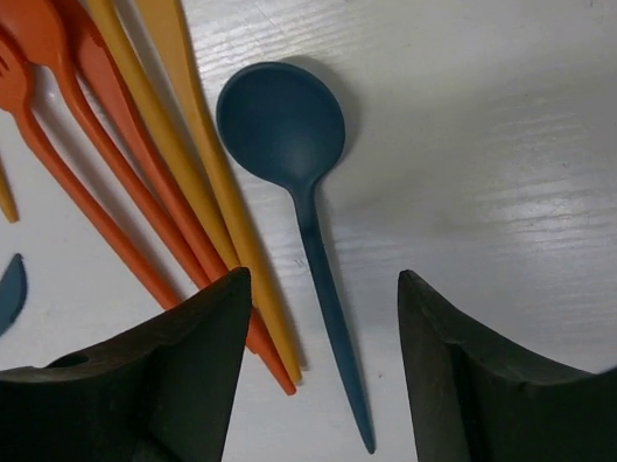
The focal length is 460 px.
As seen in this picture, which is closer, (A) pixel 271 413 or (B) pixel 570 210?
(B) pixel 570 210

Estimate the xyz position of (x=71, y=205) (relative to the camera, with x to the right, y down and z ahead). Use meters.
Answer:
(-0.094, -0.010, 0.189)

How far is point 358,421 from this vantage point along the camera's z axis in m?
0.204

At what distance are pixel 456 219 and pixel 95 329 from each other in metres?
0.166

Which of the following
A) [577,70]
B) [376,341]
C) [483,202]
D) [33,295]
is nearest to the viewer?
[577,70]

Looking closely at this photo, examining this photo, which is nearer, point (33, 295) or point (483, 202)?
point (483, 202)

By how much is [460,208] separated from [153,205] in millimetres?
113

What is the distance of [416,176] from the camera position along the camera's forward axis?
15.5 cm

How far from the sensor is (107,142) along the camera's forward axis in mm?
166

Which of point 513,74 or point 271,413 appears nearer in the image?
point 513,74

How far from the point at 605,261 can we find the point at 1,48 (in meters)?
0.220

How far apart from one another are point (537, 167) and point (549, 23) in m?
0.044

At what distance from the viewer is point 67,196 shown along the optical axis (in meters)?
0.187

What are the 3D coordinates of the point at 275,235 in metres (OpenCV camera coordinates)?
(-0.012, 0.002, 0.176)

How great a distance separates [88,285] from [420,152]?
151 mm

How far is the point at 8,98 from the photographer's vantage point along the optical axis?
16.8 cm

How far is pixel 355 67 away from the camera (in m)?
0.145

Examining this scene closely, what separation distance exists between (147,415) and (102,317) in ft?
0.504

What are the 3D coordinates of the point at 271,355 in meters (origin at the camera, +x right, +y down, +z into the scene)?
(-0.015, 0.052, 0.195)

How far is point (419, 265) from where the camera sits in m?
0.169

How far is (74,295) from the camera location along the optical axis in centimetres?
20.8

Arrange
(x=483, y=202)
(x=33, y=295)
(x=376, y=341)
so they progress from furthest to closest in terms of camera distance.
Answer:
(x=33, y=295) > (x=376, y=341) > (x=483, y=202)

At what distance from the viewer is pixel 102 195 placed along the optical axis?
0.599 ft
